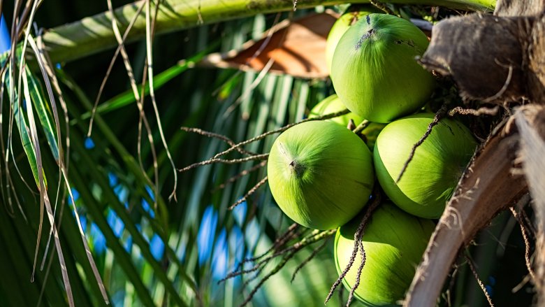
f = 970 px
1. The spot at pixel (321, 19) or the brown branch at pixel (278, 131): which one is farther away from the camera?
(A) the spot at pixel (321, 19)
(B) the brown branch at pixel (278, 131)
(A) the spot at pixel (321, 19)
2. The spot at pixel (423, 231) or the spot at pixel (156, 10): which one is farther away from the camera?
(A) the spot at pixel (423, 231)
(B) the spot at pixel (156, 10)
(B) the spot at pixel (156, 10)
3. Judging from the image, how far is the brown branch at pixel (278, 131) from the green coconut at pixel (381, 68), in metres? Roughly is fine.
0.3 m
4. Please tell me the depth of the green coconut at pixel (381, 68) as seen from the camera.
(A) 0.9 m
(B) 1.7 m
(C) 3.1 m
(B) 1.7 m
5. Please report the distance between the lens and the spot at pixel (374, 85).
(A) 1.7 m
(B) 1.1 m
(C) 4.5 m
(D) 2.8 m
(A) 1.7 m
